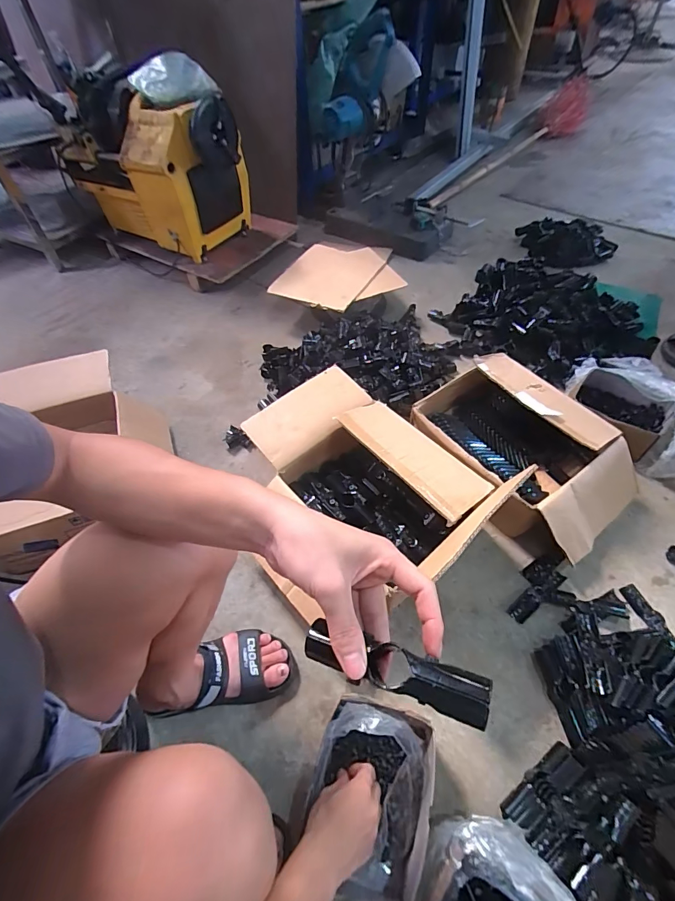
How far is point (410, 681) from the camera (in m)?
0.28
